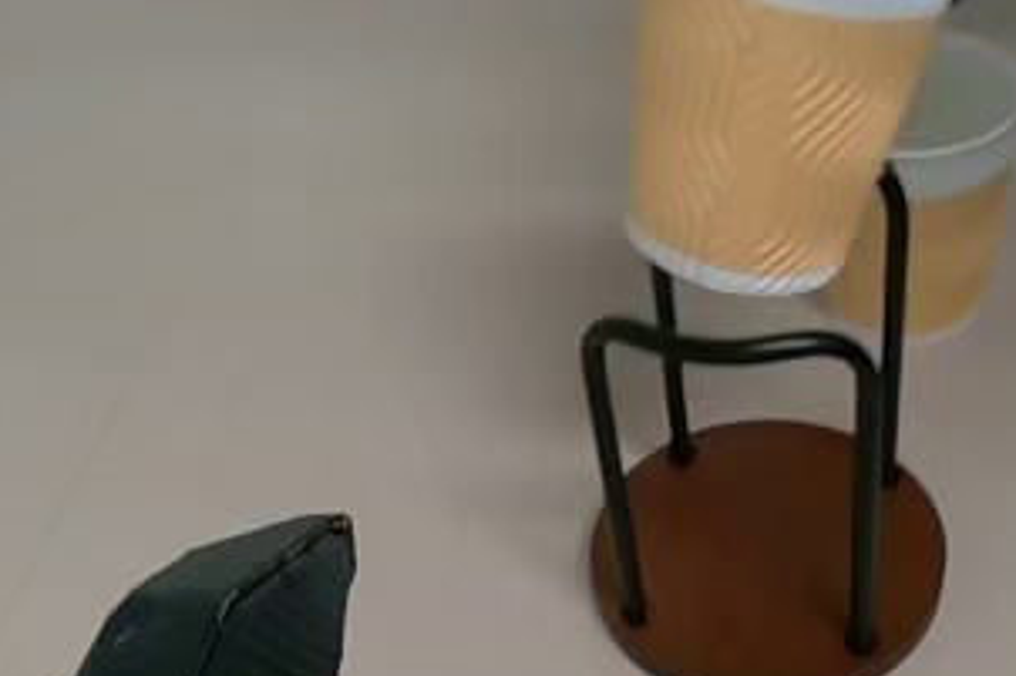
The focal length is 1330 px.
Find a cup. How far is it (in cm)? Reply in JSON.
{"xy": [795, 1], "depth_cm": 26.9}
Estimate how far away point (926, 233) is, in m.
0.41
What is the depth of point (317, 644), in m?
0.10
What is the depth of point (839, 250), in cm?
31.8
